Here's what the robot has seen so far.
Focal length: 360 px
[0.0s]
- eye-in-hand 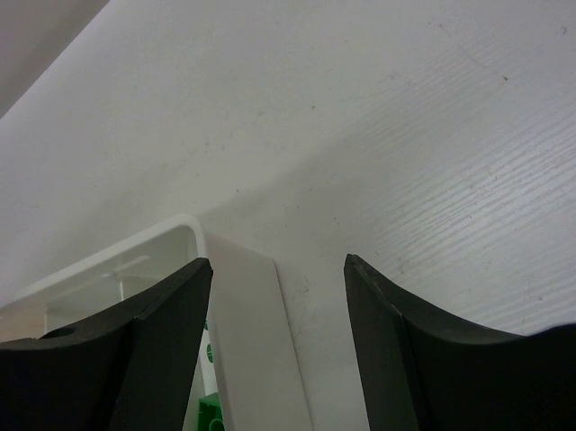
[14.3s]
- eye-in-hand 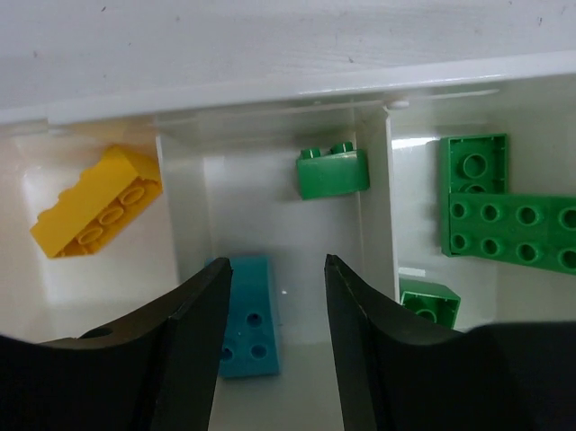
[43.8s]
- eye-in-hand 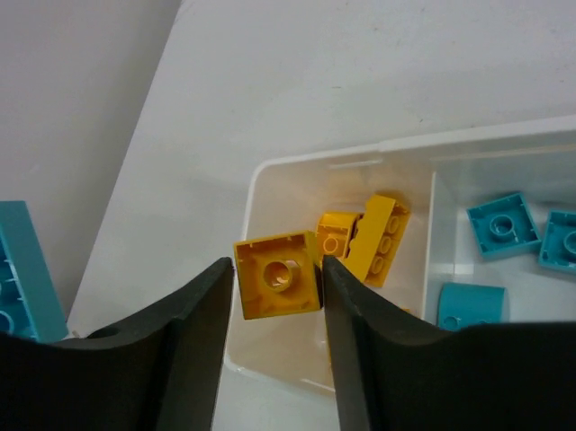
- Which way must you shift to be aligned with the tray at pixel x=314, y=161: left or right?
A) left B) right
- B
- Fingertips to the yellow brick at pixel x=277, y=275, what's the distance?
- 9 mm
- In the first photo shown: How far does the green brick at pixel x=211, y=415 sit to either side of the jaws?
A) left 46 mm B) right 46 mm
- A
